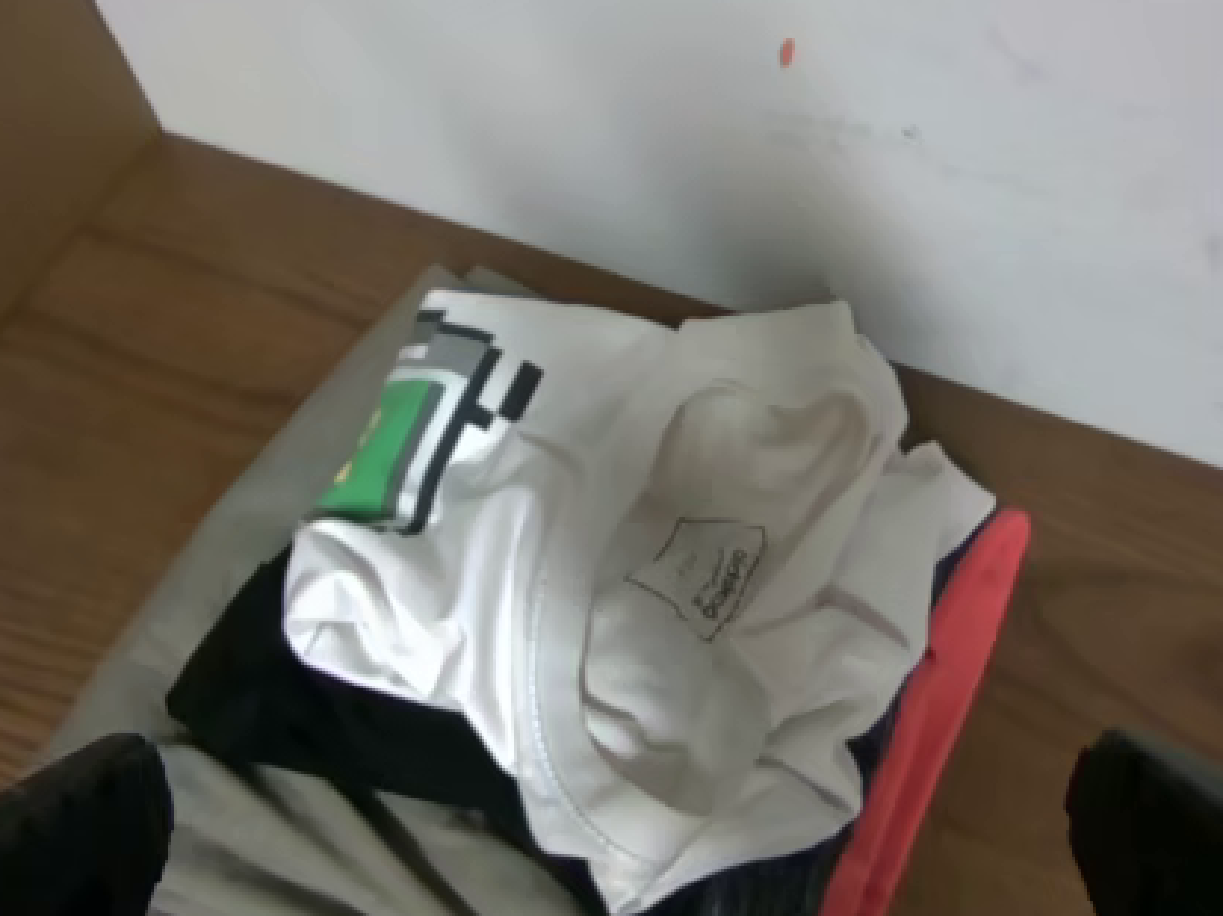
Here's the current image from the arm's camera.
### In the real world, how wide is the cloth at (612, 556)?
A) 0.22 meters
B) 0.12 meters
A

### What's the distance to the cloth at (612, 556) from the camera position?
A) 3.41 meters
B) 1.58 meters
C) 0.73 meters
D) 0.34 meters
D

